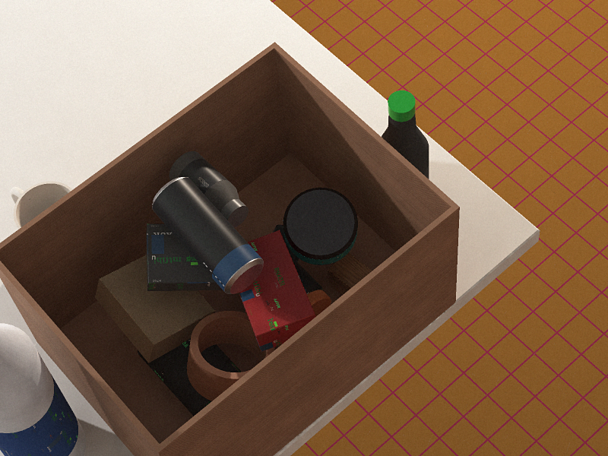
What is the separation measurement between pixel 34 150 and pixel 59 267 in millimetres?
278

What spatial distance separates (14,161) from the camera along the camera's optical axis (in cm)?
176.2

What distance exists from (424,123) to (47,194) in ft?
3.504

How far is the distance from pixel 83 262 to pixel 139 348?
0.133 metres

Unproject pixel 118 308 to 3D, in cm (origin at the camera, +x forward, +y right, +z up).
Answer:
(150.5, -20.4, -8.8)

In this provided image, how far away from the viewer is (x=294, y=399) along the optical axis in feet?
4.804

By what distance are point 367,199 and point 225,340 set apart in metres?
0.242

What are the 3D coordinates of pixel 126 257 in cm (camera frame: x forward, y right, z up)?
(162.7, -21.1, -3.5)

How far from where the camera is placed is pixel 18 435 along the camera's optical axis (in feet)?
4.637

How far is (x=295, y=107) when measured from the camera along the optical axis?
1.613 m

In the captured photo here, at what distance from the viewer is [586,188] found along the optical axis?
245.7 centimetres

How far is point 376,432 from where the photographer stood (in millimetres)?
2256

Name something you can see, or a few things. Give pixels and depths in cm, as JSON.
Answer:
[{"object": "can", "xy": [207, 235], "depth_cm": 144.0}]

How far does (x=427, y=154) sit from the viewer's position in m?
1.554

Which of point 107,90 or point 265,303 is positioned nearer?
point 265,303

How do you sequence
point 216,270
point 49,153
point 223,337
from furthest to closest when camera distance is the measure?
point 49,153
point 223,337
point 216,270

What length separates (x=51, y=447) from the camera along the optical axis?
1467mm

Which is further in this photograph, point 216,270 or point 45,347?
point 45,347
